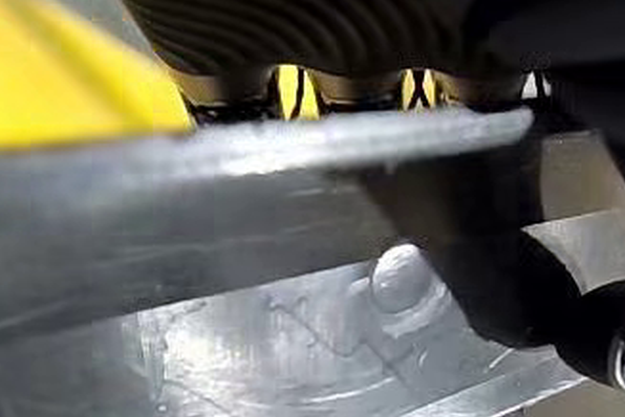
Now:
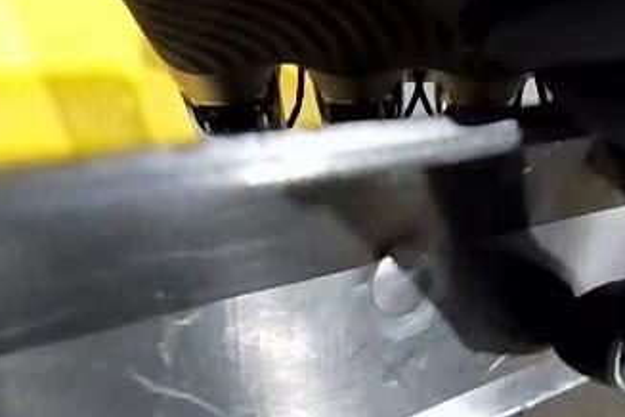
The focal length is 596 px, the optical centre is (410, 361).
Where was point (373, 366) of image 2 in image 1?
[371, 362]
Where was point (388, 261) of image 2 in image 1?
moved
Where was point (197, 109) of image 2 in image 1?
on the gripper
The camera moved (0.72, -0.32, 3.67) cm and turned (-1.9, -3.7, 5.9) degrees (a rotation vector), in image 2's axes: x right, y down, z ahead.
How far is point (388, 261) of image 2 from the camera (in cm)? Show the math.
In image 1: it moved, so can't triangulate
Depth by eye ≈ 9.8 cm
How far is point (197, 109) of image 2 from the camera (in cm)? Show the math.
In image 1: it moves with the camera, so can't triangulate
Depth by eye ≈ 9.5 cm
